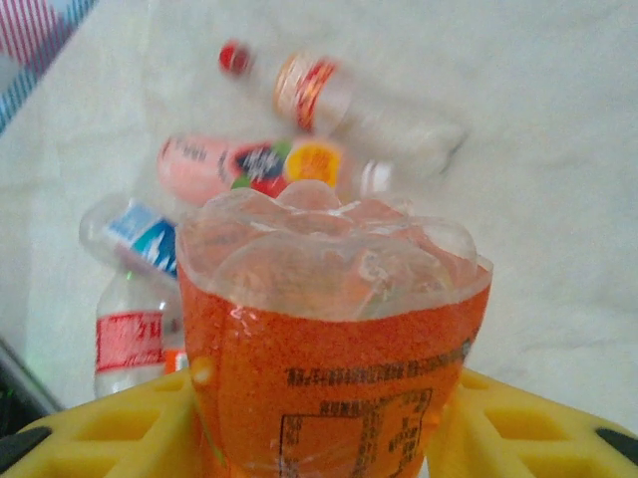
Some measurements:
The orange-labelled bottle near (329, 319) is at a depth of 55 millimetres.
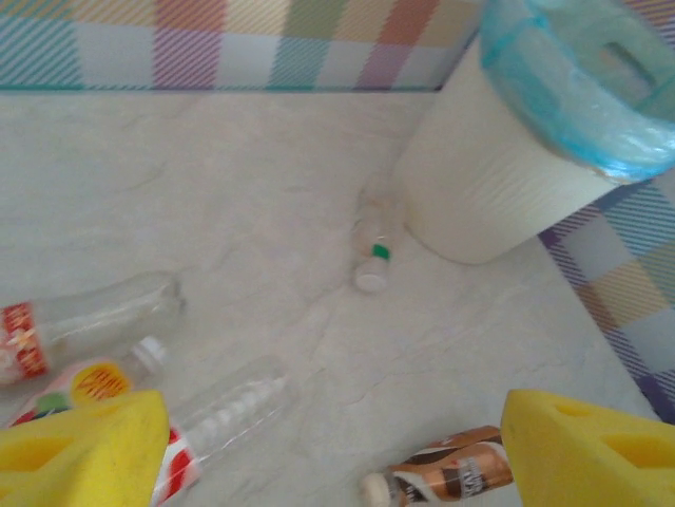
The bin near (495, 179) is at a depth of 472 millimetres.
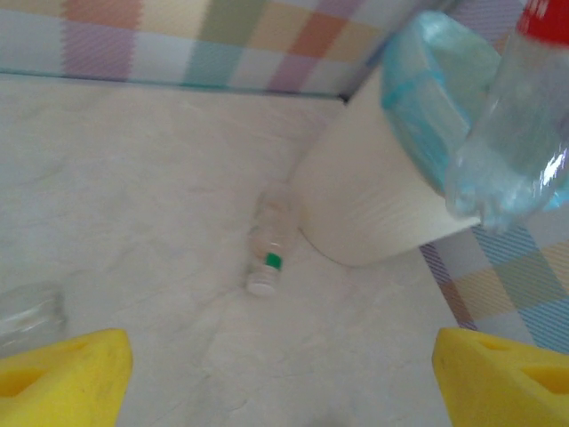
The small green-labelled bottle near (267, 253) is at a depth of 458 millimetres.
